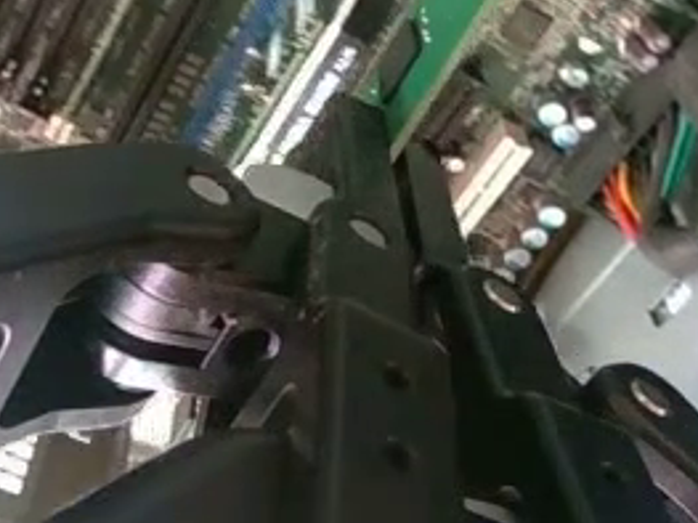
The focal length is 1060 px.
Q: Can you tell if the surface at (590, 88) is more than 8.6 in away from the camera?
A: yes
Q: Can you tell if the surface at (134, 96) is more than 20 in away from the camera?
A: no
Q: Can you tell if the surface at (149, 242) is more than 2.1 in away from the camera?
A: yes
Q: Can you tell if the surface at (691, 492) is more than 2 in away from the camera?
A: yes
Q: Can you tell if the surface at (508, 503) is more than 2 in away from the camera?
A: yes
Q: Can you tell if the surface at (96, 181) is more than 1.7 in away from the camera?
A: yes
